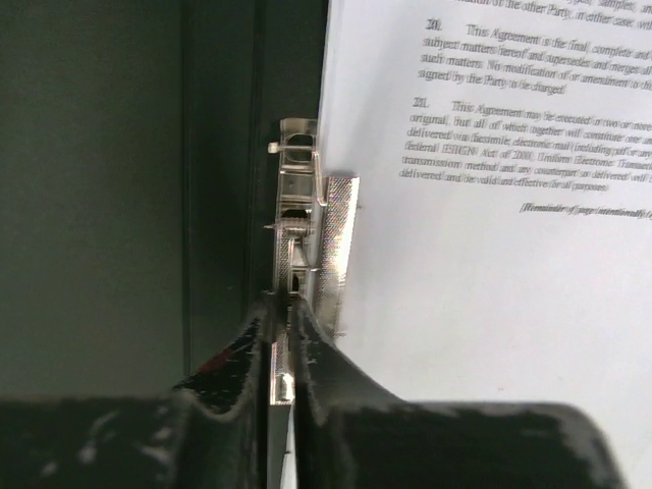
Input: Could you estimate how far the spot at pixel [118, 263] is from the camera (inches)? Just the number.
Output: 5.3
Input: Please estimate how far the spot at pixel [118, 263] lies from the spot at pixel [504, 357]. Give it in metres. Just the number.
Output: 0.151
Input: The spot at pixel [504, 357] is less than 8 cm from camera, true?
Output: No
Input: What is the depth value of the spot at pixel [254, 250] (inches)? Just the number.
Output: 5.6
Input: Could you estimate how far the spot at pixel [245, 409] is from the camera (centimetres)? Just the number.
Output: 6.4
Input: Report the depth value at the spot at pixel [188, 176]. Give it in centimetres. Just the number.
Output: 13.1
